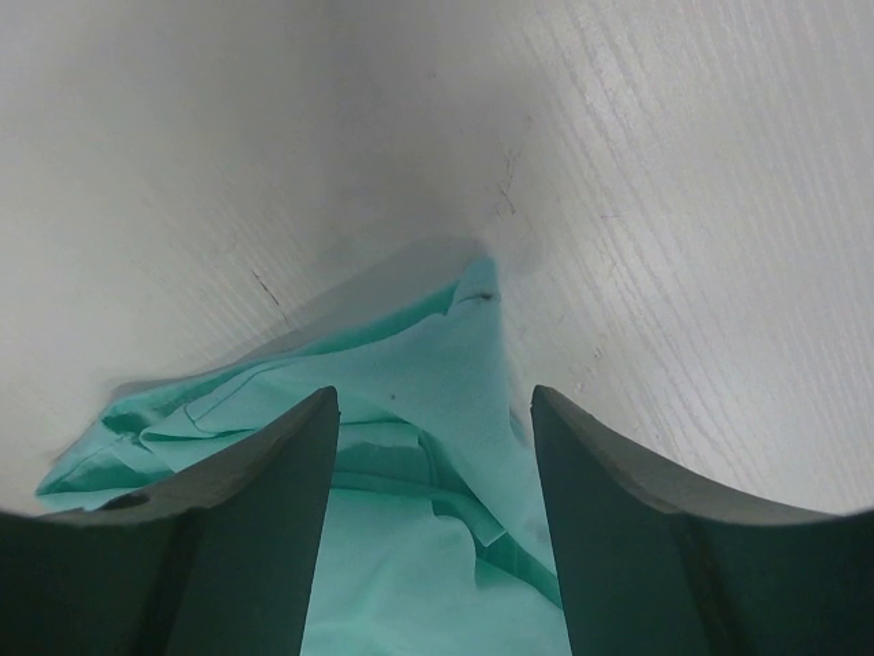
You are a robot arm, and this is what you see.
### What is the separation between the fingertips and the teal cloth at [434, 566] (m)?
0.083 metres.

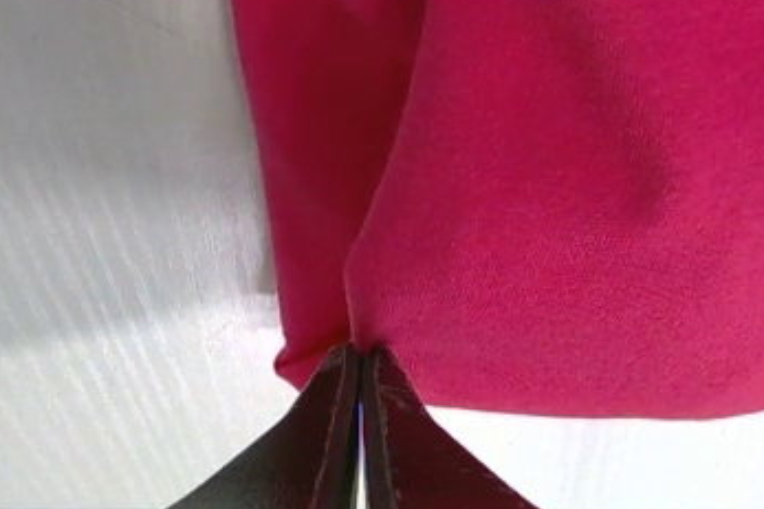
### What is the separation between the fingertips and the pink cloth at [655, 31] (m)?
0.073 metres.

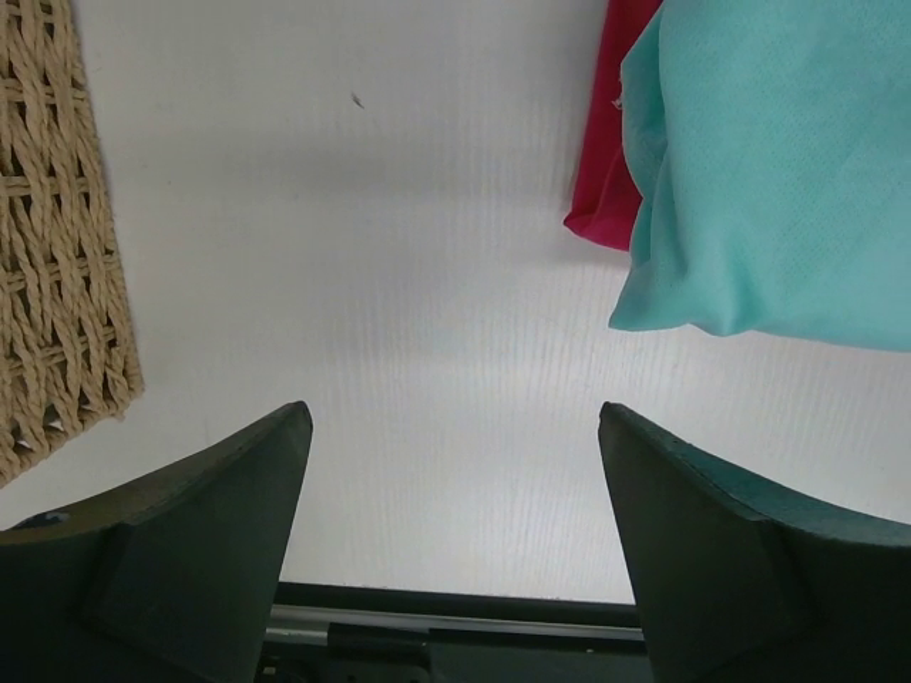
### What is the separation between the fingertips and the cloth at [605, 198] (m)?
0.115 metres.

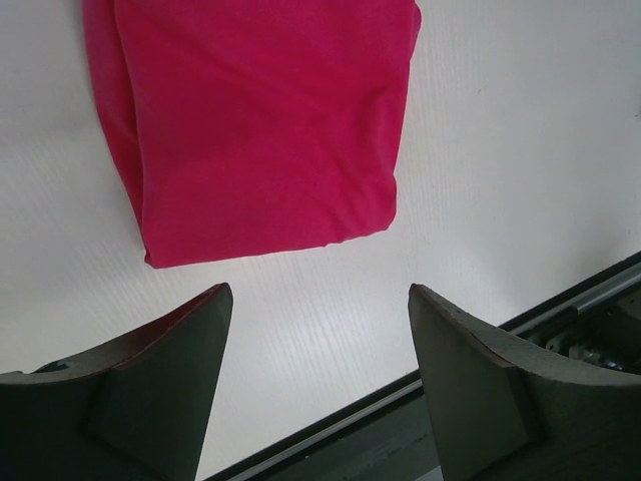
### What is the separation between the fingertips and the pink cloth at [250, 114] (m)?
0.122 metres.

